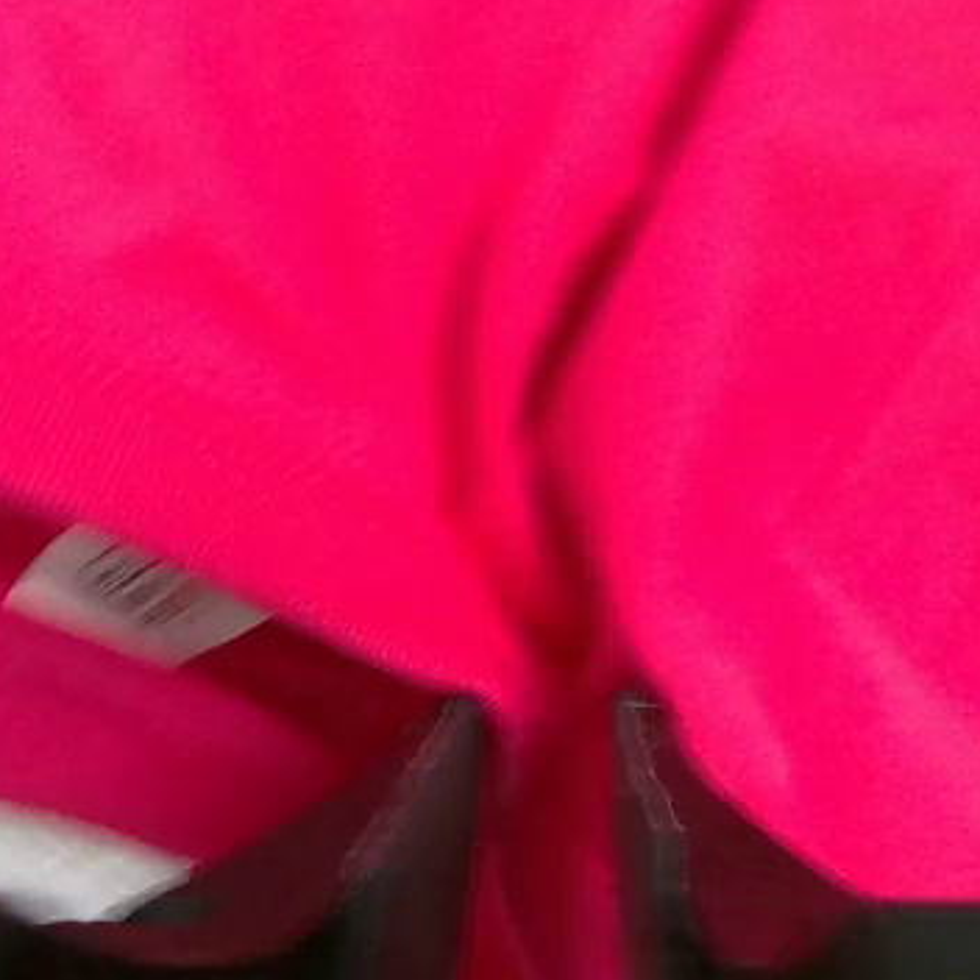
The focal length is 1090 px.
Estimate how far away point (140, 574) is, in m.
0.136
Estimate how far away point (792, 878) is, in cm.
8.6
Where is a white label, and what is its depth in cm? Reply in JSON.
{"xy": [93, 586], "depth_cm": 13.6}
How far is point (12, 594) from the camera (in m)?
0.134
